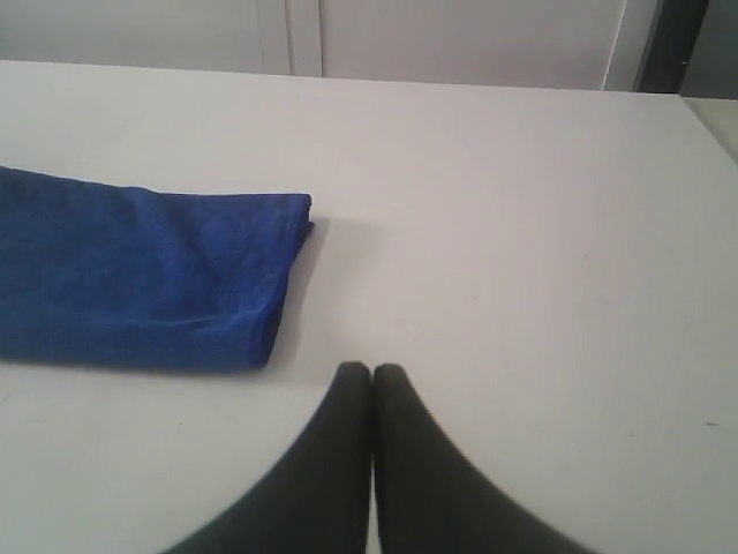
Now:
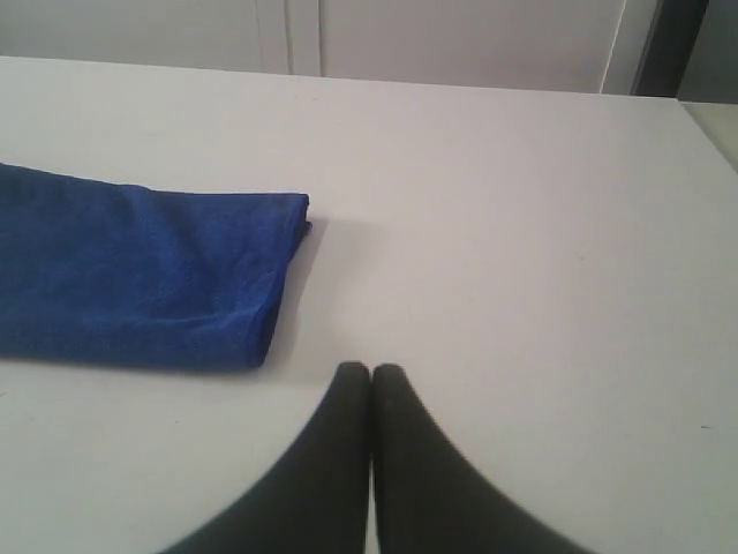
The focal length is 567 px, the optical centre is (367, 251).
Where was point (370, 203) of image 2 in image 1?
[372, 203]
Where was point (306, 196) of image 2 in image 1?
[308, 197]
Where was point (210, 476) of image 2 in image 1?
[214, 477]
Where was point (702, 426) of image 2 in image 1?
[706, 424]
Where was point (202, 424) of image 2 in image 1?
[206, 425]
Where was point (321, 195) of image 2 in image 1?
[322, 196]
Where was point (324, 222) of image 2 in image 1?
[326, 222]
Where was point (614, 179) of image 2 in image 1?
[616, 177]
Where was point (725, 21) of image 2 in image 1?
[728, 17]
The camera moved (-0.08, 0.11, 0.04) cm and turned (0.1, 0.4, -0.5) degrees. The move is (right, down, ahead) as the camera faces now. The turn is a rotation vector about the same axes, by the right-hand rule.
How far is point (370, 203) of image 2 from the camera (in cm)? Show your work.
Same point in image 1: (372, 203)
Lens distortion: small
Corrected for the turn = (372, 203) rotated by (-0.1, -0.4, 0.5) degrees = (368, 204)
Disparity in x = 368 - 370 = -2 px, too small to triangulate
Depth by eye ≈ 47.8 cm
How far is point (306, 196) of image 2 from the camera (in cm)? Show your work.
Same point in image 1: (308, 197)
Lens distortion: small
Corrected for the turn = (308, 197) rotated by (-0.1, -0.4, 0.5) degrees = (304, 197)
Disparity in x = 304 - 306 = -2 px, too small to triangulate
Depth by eye ≈ 43.7 cm
